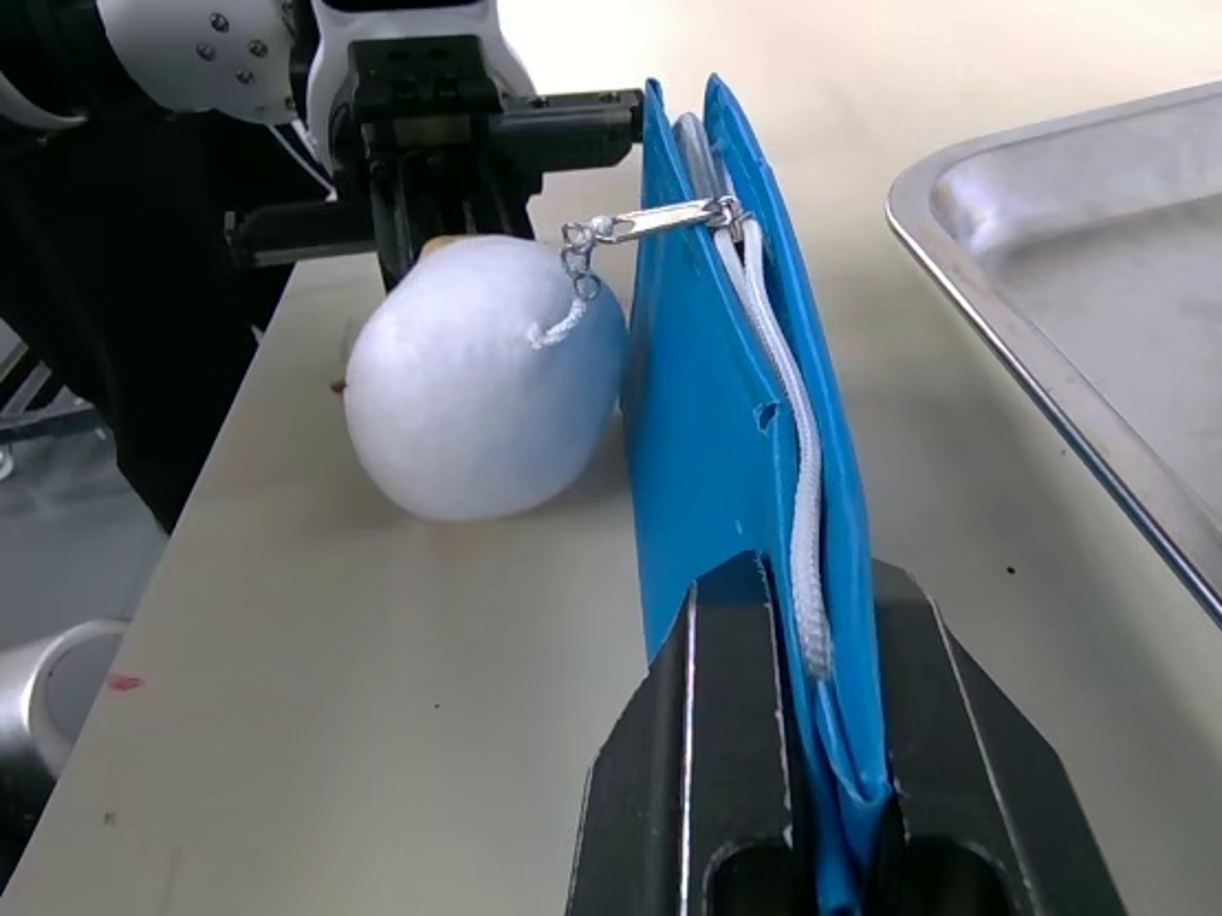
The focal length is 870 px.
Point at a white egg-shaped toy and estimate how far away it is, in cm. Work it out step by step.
Position in the image: (476, 419)
Edge pixels: (398, 504), (562, 273)
Span in the image = sqrt((562 - 398)^2 + (504 - 273)^2) = 283 px
Real span ≈ 5.8 cm
Distance from the camera = focal length * real span / span in the image = 870 * 5.8 / 283 = 17.8 cm
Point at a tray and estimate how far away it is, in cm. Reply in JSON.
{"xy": [1181, 265], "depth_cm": 24.4}
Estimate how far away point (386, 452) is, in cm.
16.7
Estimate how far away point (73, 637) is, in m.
0.342
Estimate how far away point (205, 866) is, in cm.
14.8
